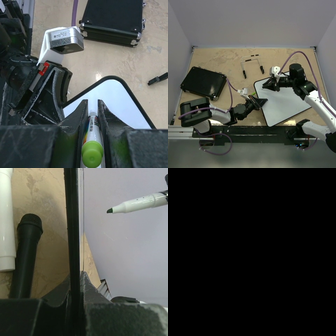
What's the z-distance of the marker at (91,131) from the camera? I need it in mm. 94
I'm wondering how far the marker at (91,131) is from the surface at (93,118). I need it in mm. 29
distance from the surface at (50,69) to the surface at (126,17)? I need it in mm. 387
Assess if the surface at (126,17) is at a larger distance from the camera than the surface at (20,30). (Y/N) Y
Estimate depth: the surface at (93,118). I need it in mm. 122
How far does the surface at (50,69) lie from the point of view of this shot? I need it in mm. 204
